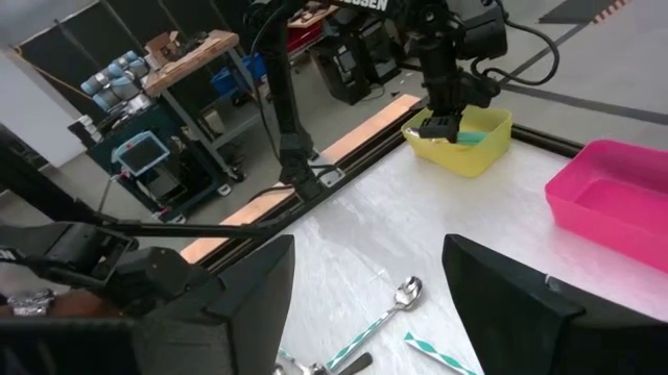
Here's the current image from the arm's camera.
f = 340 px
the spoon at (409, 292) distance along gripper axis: 303 millimetres
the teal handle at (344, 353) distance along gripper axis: 259 millimetres
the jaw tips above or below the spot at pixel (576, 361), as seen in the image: above
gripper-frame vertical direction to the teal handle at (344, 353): down
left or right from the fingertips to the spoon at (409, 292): right
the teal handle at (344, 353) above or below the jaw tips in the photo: below
